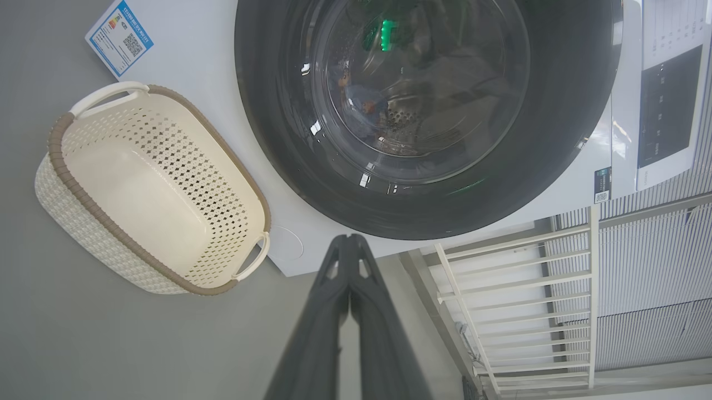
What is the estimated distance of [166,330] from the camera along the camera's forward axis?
0.419m

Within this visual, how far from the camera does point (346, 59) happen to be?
40.5 centimetres

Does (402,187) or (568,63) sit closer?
(568,63)

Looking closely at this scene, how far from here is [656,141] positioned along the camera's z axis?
0.359 metres

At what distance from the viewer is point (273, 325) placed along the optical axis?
0.626 meters

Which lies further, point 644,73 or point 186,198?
point 186,198

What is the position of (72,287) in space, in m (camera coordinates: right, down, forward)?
(-0.366, 0.121, 0.332)

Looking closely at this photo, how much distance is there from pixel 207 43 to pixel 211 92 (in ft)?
0.235

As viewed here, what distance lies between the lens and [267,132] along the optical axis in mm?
408

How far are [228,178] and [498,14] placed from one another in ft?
1.573

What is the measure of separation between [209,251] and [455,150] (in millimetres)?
471

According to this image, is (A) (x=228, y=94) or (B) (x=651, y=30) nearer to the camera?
(B) (x=651, y=30)

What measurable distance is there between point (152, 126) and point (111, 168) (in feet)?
0.324

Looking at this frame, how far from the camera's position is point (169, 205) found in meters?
0.498

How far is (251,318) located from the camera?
577 mm

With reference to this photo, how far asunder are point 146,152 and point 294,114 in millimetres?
277

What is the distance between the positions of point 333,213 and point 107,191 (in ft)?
1.172

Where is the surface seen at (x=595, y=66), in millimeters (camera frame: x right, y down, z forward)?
(268, -143, 291)

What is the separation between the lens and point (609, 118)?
350 millimetres

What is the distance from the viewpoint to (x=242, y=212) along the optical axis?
20.21 inches

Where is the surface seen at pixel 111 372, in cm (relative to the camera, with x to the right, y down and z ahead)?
(-32.1, 23.6, 33.7)
